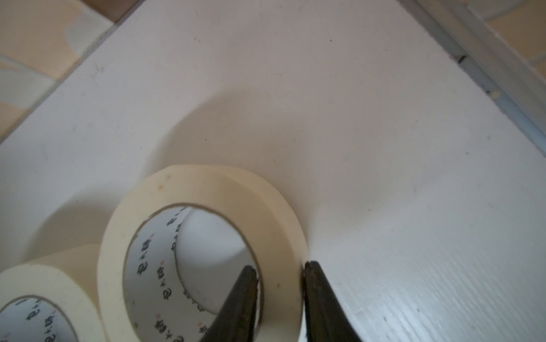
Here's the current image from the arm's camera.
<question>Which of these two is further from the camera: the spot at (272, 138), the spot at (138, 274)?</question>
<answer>the spot at (272, 138)</answer>
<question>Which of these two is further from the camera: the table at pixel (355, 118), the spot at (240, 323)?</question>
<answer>the table at pixel (355, 118)</answer>
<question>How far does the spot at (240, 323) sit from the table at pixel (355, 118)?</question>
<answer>12 centimeters</answer>
